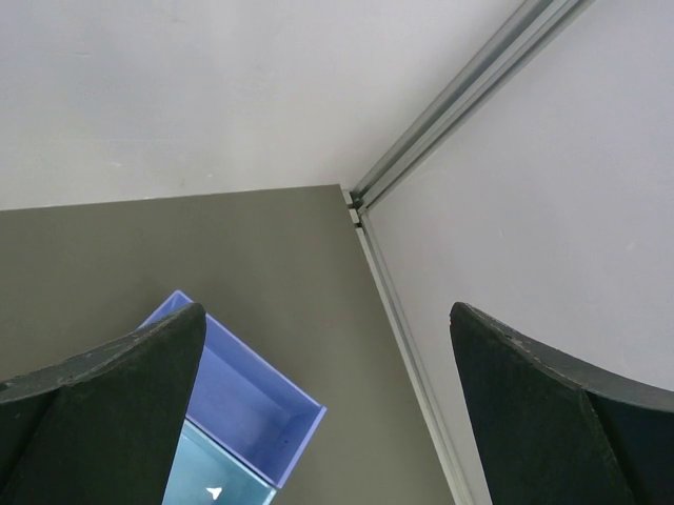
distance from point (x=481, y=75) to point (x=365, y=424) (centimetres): 38
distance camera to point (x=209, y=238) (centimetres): 46
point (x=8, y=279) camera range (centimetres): 36
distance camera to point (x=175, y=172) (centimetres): 42
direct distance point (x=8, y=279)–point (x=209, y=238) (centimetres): 18
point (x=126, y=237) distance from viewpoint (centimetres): 42
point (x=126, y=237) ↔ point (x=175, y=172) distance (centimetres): 8
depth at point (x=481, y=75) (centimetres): 40
